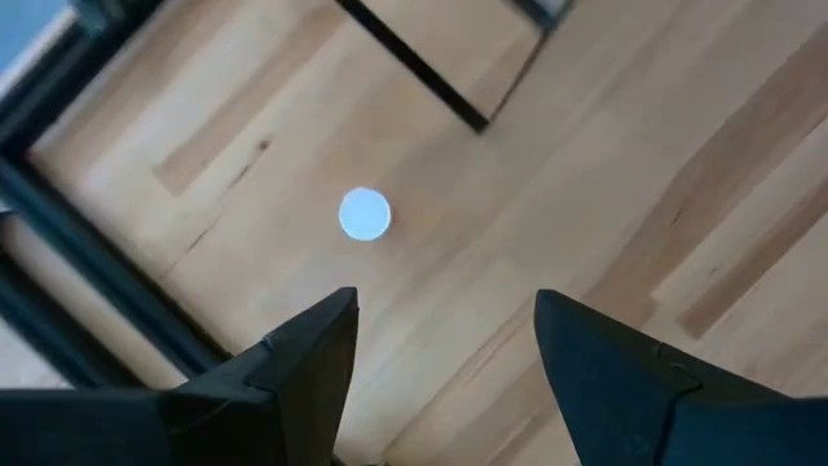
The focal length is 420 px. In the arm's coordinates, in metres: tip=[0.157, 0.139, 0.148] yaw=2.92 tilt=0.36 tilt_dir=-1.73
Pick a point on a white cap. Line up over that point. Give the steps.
White cap: at (364, 209)
Going straight down, the gripper lands at: (439, 267)
Gap right in the picture ~ -0.040 m
Gap up in the picture ~ 0.034 m
Picture right, in the arm's axes = (cos(yaw), sin(yaw)) = (cos(2.92), sin(2.92)) = (-0.976, 0.220)
Picture up, in the arm's axes = (-sin(yaw), cos(yaw)) = (-0.220, -0.976)
Move = gap right * picture right + gap up * picture up = -0.040 * (-0.976, 0.220) + 0.034 * (-0.220, -0.976) = (0.032, -0.042) m
Target = tip + move = (0.157, 0.139) + (0.032, -0.042) = (0.189, 0.097) m
Distance to move = sqrt(0.032**2 + (-0.042)**2) = 0.053 m
Lined up to begin with (within 0.02 m)? 0.053 >= 0.02, so no
